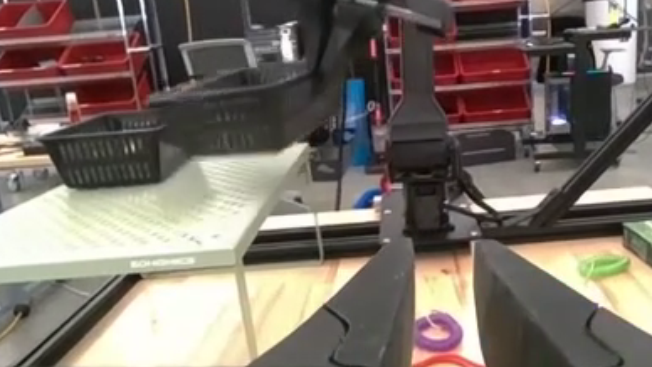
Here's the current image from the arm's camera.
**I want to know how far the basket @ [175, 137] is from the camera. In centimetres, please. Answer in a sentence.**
The distance from the camera to the basket @ [175, 137] is 50.0 cm.

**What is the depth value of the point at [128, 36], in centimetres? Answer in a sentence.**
From where the picture was taken, the point at [128, 36] is about 426.5 cm away.

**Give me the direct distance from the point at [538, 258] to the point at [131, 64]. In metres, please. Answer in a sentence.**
In the real scene, the point at [538, 258] and the point at [131, 64] are separated by 4.056 m, point to point.

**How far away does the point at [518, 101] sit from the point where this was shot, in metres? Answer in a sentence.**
The estimated depth of the point at [518, 101] from the camera is 3.769 m.

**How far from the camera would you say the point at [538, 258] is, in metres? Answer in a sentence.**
In this image, the depth of the point at [538, 258] is roughly 0.607 m.

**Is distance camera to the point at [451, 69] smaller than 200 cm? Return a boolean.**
False

